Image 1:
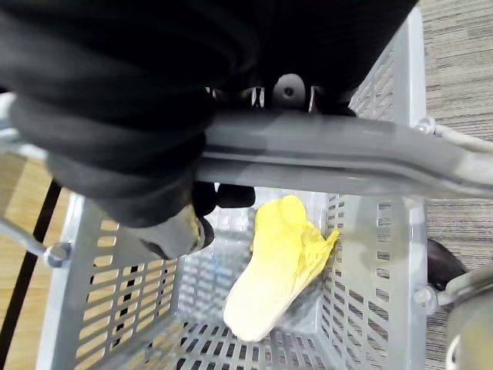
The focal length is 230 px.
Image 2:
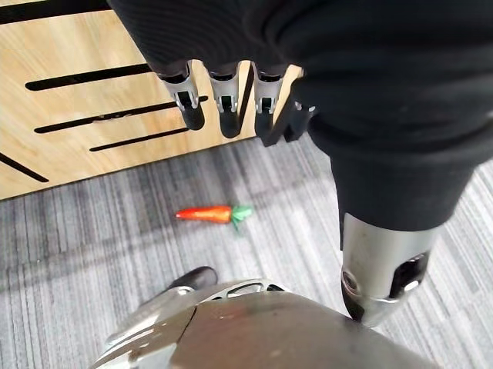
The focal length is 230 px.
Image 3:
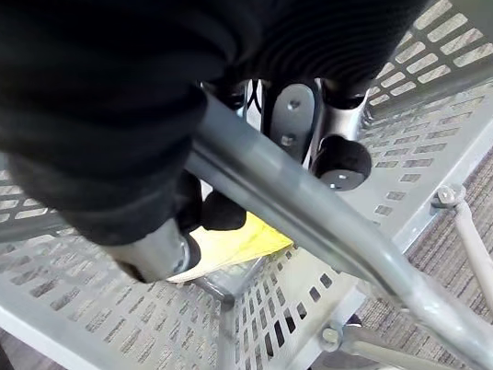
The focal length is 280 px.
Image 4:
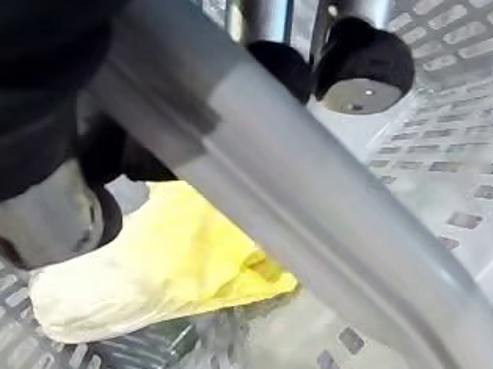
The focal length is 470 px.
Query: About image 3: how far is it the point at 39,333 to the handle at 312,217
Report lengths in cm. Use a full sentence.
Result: A string stretched from the point at 39,333 to the handle at 312,217 would measure 19.5 centimeters.
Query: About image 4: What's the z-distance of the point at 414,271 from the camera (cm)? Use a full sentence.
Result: The point at 414,271 has a depth from the camera of 8.6 centimeters.
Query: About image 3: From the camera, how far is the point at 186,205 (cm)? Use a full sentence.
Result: From where the picture was taken, the point at 186,205 is about 9.2 centimeters away.
